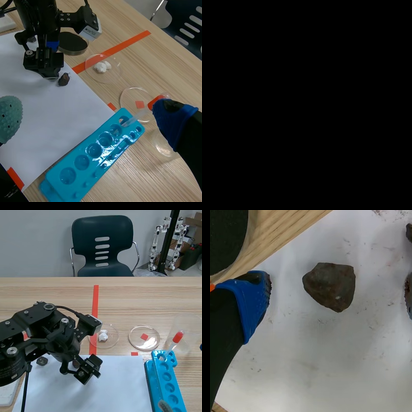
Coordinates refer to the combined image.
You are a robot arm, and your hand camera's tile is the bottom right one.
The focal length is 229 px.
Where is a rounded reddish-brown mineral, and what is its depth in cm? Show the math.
Location: (329, 287)
Endpoints: (302, 283), (355, 290)
Apparent size = √((355 − 302)² + (290 − 283)²) = 53 px
True size ≈ 2.5 cm
Distance = focal length × true size / apparent size = 229 × 2.5 / 53 = 10.8 cm
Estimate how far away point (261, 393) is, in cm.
15.8
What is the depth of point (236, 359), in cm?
14.5
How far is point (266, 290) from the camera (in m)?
0.11
